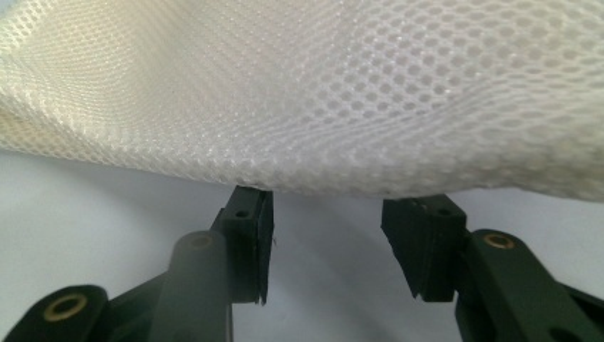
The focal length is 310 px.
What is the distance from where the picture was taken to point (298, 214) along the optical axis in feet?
0.462

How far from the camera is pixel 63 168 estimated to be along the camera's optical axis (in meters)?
0.152

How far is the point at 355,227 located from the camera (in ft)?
0.451

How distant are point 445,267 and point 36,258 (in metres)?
0.161

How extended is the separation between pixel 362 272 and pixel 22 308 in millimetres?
138

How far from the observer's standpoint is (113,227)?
140 mm

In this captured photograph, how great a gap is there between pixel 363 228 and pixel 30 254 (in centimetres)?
14.6

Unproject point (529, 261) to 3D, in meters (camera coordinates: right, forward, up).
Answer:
(0.045, 0.061, -0.018)

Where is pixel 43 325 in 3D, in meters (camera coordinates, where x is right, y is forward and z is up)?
(-0.042, 0.050, -0.025)

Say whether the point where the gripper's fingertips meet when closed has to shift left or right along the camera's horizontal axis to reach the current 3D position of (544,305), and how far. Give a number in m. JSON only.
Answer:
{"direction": "right", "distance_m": 0.032}

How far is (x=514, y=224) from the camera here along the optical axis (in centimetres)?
13.9

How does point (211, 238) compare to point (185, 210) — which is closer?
point (211, 238)

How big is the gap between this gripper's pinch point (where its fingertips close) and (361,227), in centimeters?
3.6

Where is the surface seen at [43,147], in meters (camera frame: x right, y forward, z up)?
(-0.122, 0.145, 0.011)

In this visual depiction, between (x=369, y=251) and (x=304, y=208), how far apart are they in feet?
0.112

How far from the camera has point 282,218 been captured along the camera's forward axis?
5.50 inches

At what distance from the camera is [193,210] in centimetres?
13.4

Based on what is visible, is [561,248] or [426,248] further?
[561,248]

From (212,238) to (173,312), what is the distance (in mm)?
20

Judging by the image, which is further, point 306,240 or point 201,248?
point 306,240

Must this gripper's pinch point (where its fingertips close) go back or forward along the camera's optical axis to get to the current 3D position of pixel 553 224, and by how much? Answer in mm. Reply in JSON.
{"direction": "forward", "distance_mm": 27}

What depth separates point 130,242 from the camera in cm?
13.6

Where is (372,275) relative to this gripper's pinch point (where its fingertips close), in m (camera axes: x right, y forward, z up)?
(0.020, 0.014, -0.037)

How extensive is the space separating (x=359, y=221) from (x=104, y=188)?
0.123m

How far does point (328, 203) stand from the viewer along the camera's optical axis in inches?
5.67
